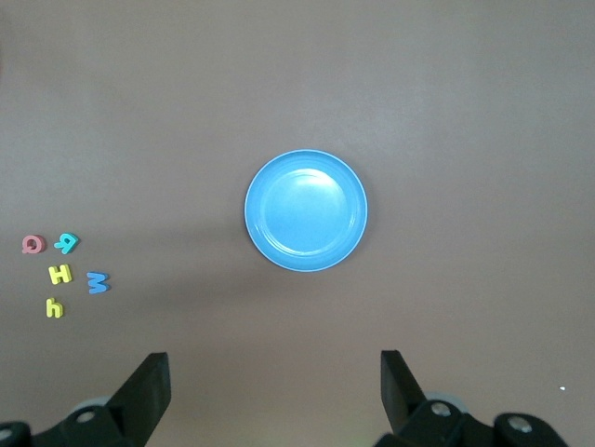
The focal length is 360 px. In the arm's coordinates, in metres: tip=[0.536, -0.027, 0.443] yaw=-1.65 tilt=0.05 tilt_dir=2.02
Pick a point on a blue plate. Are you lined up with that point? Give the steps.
Blue plate: at (306, 209)
Going straight down, the gripper lands at: (301, 223)
Error right in the picture ≈ 0.008 m
Error up in the picture ≈ 0.023 m
Picture right, in the arm's axes = (cos(yaw), sin(yaw)) = (cos(-1.65), sin(-1.65)) = (-0.079, -0.997)
Picture up, in the arm's axes = (-sin(yaw), cos(yaw)) = (0.997, -0.079)
Move = error right × picture right + error up × picture up = 0.008 × (-0.079, -0.997) + 0.023 × (0.997, -0.079) = (0.022, -0.010) m
Target = tip + move = (0.536, -0.027) + (0.022, -0.010) = (0.558, -0.037) m
Distance to move = √(0.022² + (-0.010)²) = 0.024 m
Lined up (within 0.02 m)? 0.024 ≥ 0.02, so no
